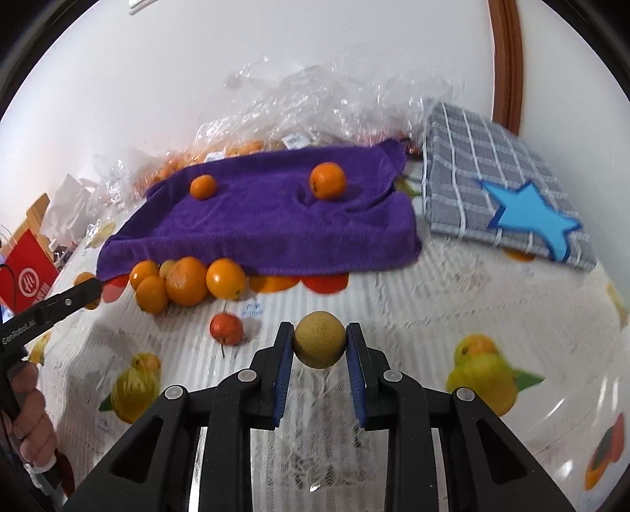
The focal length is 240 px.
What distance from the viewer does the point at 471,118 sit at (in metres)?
0.306

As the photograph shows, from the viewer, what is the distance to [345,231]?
0.174 metres

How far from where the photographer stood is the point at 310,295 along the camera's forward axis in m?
0.185

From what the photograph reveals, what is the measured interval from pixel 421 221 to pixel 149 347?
0.939 feet

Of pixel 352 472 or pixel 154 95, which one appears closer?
pixel 352 472

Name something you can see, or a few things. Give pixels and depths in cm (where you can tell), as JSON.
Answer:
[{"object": "small red fruit", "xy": [226, 329], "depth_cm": 14.8}, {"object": "blue star", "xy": [530, 211]}, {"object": "purple towel", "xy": [268, 221], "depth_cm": 25.1}, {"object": "small round yellow-brown fruit", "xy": [320, 345], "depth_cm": 9.9}]

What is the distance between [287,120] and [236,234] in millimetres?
308

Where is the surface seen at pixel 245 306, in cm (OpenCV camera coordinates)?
(-5.8, 3.0, 18.3)

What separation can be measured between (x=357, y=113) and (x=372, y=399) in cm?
40.8

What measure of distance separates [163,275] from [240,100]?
38.3cm

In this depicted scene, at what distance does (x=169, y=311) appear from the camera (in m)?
0.184

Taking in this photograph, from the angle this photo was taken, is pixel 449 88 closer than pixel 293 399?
No

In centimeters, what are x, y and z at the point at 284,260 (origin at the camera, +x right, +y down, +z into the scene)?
(-2.8, -0.6, 19.0)

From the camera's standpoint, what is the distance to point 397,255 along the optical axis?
0.181 metres

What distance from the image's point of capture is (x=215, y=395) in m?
0.060

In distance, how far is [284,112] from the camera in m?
0.381

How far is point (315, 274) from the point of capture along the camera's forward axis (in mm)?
193

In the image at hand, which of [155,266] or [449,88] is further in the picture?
[449,88]
